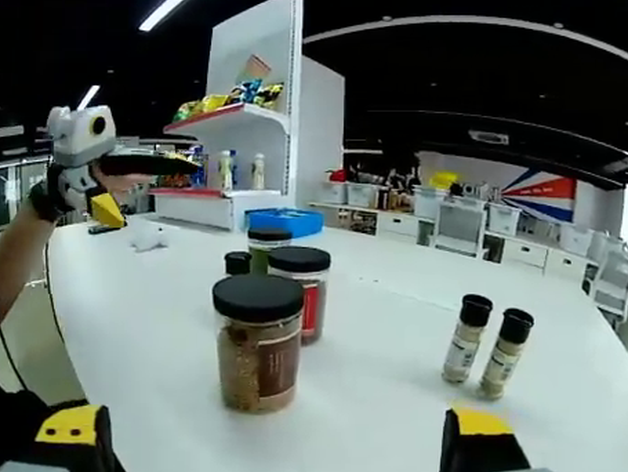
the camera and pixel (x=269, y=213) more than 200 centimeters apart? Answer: nope
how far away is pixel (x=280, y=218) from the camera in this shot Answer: 105.8 centimeters
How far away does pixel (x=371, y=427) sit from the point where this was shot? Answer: 23.7 centimeters
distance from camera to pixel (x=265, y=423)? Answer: 23.3 centimeters
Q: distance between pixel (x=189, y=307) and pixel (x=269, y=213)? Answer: 77.5 centimeters
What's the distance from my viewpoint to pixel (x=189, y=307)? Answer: 46.4 centimeters
